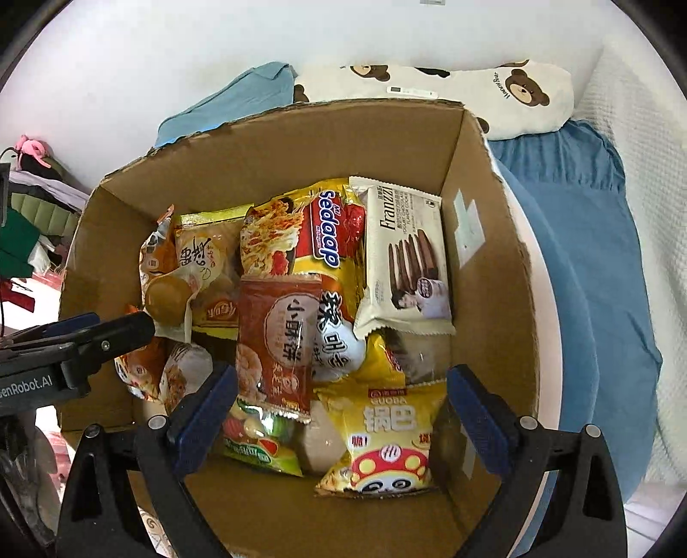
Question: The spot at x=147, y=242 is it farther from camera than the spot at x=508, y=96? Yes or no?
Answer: no

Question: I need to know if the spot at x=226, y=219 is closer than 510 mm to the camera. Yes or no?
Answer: yes

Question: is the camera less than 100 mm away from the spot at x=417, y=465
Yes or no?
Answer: no

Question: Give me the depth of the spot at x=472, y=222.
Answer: about 139 mm

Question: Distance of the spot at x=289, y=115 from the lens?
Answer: about 132 mm

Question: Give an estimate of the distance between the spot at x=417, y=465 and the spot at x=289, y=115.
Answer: about 218 mm

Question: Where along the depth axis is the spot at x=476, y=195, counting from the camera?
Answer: about 130 mm

